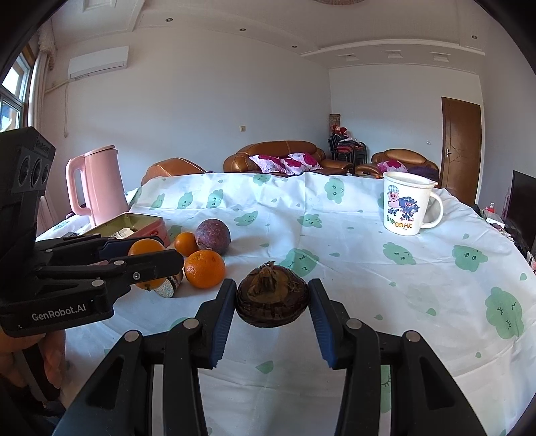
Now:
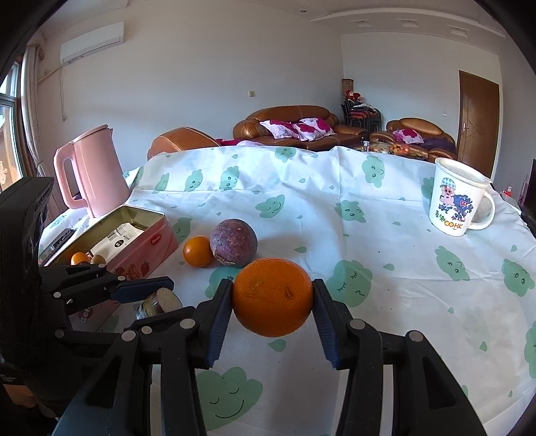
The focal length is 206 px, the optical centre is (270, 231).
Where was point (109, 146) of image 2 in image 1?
[114, 164]
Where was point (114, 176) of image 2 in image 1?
[116, 192]
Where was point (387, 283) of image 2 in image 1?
[332, 264]
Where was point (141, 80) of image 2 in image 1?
[140, 107]
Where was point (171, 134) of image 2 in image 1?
[166, 163]
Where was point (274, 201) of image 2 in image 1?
[249, 215]
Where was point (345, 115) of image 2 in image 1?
[332, 150]
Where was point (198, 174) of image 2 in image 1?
[189, 195]
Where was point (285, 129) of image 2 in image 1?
[273, 164]
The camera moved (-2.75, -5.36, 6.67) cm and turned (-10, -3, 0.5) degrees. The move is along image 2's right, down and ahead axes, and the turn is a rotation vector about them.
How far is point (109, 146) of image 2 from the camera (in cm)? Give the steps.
Match in image 1: (114, 164)
Lens distortion: too large to triangulate
Depth by eye ≈ 35.8 cm
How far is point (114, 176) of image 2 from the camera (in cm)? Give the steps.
Match in image 1: (116, 192)
Lens distortion: too large to triangulate
Depth by eye ≈ 39.1 cm
